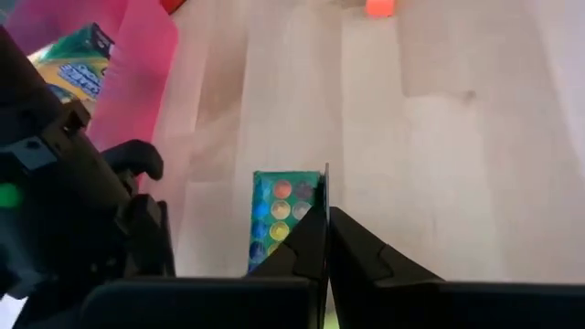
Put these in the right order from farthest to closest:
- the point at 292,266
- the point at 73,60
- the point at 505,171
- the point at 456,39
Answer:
the point at 73,60 → the point at 456,39 → the point at 505,171 → the point at 292,266

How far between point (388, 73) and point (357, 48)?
1.49 inches

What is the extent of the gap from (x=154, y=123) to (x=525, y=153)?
312 mm

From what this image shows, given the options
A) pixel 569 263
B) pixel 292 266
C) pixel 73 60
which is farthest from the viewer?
pixel 73 60

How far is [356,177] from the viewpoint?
0.22 metres

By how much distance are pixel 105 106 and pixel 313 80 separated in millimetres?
174

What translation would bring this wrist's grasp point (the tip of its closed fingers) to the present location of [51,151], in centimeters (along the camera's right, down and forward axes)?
(-10.2, -2.5, 0.0)

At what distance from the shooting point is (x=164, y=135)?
0.956 ft

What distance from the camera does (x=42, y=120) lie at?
0.11 meters

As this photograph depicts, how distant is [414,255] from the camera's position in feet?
0.62

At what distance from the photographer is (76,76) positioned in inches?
10.95

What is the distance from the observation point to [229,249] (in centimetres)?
23.2

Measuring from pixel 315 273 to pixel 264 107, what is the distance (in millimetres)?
219

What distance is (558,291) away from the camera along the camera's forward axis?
34 millimetres

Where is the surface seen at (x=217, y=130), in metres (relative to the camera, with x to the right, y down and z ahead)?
(-0.072, -0.034, 0.273)

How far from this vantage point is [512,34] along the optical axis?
214 millimetres

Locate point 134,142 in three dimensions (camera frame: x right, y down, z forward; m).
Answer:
(-0.109, -0.017, 0.199)

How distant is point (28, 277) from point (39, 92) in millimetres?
75

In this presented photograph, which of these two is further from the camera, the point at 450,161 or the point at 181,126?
the point at 181,126

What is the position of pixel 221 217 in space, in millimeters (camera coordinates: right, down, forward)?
(-60, 41, 243)

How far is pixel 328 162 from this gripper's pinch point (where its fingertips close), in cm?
12.2

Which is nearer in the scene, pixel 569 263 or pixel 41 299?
pixel 41 299

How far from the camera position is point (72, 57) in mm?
261

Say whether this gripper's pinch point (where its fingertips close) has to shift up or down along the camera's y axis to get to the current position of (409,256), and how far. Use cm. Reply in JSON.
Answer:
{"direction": "down", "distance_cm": 3.8}

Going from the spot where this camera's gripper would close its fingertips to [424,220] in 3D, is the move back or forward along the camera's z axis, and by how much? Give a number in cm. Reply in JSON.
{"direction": "forward", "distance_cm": 8.4}

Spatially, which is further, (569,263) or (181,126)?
(181,126)

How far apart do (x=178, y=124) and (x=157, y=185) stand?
0.06 metres
